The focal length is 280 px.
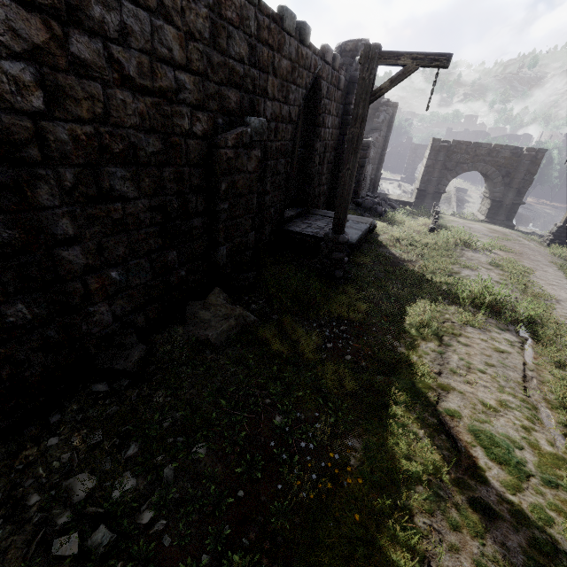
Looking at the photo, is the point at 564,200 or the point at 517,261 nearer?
the point at 517,261

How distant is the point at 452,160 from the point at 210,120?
78.0 feet

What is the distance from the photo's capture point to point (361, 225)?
9.93 m

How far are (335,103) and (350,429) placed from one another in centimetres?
1081

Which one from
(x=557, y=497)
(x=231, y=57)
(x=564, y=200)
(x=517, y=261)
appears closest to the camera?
(x=557, y=497)

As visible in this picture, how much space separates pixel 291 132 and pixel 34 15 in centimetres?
607

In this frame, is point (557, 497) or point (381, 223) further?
point (381, 223)

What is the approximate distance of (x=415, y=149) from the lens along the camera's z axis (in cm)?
4869

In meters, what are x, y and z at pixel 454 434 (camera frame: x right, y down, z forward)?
(2.09, 1.85, 3.47)

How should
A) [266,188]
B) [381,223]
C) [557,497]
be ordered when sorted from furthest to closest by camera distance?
[381,223] → [266,188] → [557,497]

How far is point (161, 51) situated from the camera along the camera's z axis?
3.57 m

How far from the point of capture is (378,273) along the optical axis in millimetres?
8109

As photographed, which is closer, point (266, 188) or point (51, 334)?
point (51, 334)

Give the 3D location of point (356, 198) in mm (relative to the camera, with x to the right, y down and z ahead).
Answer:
(4347, -5084, 16859)

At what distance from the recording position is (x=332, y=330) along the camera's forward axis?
213 inches

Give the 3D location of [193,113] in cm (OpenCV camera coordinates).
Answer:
(-137, -258, 432)

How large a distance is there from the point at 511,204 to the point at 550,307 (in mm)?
20174

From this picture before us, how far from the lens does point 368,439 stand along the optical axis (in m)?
3.38

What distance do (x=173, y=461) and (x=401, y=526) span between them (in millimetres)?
2332

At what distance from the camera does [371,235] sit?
37.9 ft

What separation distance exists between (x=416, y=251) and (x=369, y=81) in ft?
20.6

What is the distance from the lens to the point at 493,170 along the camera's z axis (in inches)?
850

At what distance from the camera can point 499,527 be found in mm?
2656
